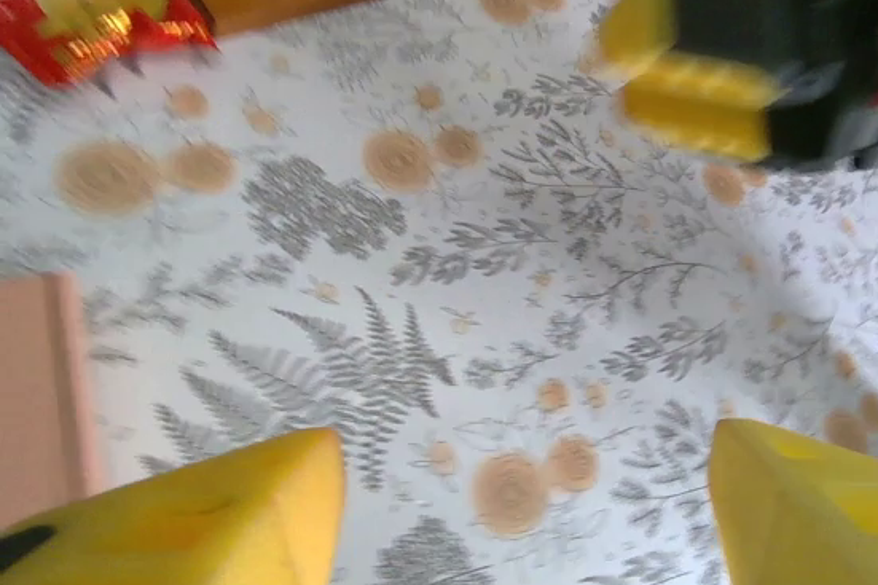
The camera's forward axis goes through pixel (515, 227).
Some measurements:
1. Describe the red snack packet's position with the gripper's fingertips as the reference point: three values x, y, z in m, camera axes x right, y down, z forward.
[-0.216, -0.140, 0.205]
